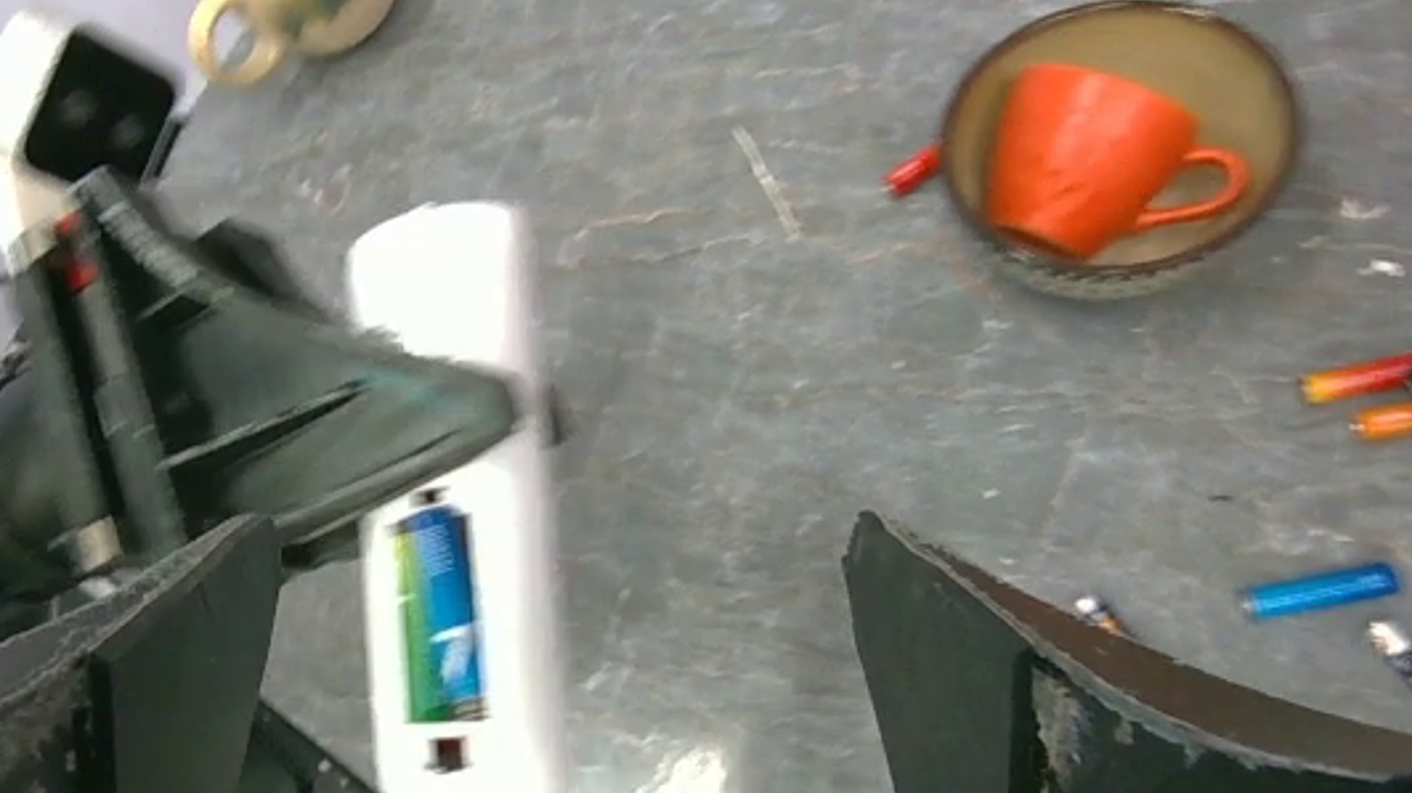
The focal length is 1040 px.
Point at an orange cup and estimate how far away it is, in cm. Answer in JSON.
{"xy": [1089, 147], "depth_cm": 34.8}
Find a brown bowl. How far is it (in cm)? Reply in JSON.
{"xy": [1177, 49], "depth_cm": 36.2}
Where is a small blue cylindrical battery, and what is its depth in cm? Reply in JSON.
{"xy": [1360, 584], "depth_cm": 32.0}
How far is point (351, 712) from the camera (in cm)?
44.2
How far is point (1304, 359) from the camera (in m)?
0.359
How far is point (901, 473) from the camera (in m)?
0.395
